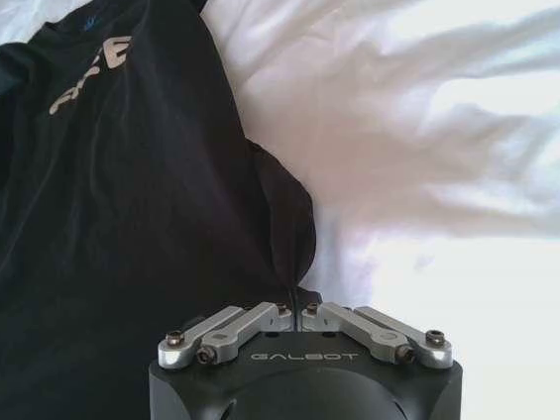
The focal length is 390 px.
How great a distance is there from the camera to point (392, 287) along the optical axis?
213 millimetres

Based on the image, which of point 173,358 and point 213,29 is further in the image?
point 213,29

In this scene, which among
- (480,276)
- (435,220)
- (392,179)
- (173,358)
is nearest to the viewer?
(173,358)

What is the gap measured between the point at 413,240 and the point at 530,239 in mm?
55

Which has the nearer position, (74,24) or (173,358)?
(173,358)

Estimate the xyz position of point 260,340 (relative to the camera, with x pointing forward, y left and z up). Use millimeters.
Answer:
(138, 7, -46)

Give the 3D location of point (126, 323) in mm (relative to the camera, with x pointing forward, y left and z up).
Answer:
(279, 112, -83)

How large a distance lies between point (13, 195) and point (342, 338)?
46.3cm

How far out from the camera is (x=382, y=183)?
24.3 cm

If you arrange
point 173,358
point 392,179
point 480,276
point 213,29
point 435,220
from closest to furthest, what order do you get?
point 173,358
point 480,276
point 435,220
point 392,179
point 213,29

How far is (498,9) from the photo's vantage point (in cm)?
25.2

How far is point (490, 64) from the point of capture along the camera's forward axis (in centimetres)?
23.9

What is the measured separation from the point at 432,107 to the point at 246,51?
196 millimetres

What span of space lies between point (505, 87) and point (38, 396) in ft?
1.252

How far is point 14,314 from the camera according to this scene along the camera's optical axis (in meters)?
0.332

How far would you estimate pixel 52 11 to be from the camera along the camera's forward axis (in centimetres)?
67.1

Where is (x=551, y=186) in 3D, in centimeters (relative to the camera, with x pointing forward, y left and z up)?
(19.8, -13.7, 1.2)

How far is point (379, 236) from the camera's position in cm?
22.8

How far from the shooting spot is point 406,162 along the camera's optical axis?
0.242 meters

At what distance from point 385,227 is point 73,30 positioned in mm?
601

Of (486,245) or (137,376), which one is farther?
(137,376)

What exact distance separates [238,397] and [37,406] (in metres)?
0.264

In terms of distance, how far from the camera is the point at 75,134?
434 millimetres
